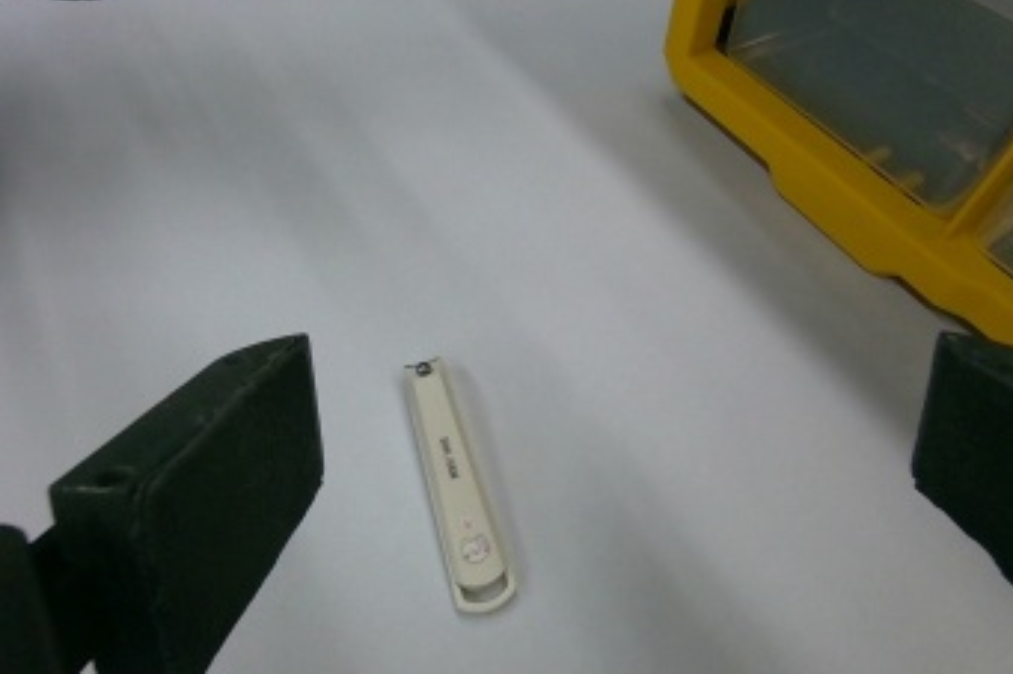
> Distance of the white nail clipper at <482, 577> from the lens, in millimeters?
Approximately 155 millimeters.
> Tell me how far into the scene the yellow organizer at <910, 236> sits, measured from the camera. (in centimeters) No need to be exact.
Approximately 21 centimeters.
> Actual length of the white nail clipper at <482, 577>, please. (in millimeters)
Approximately 67 millimeters.
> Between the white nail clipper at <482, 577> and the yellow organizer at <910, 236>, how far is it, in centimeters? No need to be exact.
Approximately 17 centimeters.
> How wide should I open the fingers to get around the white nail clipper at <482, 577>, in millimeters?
Approximately 13 millimeters.
